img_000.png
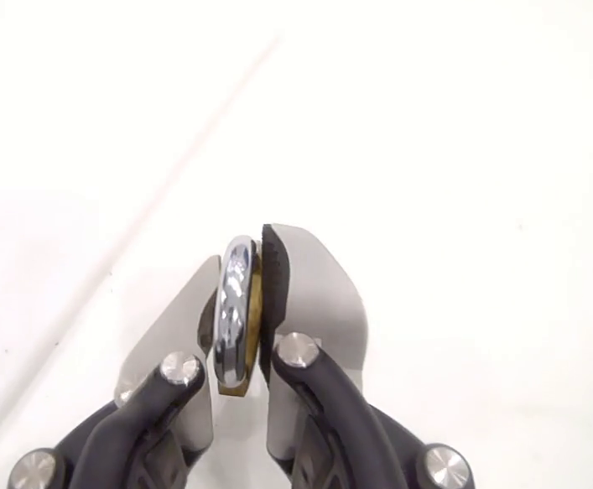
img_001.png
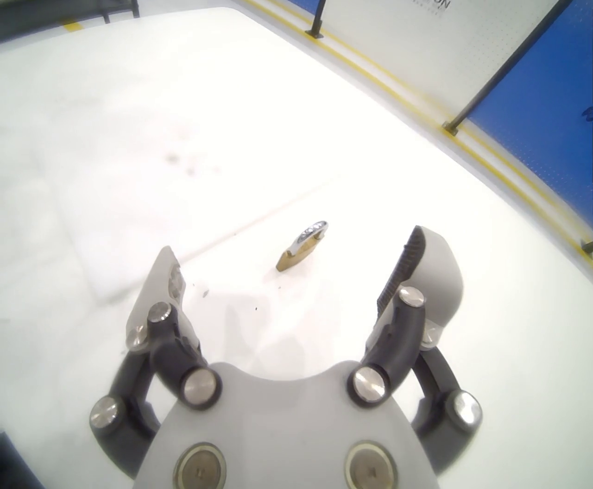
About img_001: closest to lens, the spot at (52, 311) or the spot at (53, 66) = spot at (52, 311)
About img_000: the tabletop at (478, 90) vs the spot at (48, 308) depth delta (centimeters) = 6.6
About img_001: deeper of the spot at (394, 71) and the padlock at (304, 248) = spot at (394, 71)
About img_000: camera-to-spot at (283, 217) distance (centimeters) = 17.6
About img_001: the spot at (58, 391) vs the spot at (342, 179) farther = spot at (342, 179)
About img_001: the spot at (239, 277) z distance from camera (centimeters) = 20.0
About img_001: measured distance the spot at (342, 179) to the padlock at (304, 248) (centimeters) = 14.5
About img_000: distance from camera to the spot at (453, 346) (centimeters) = 17.0
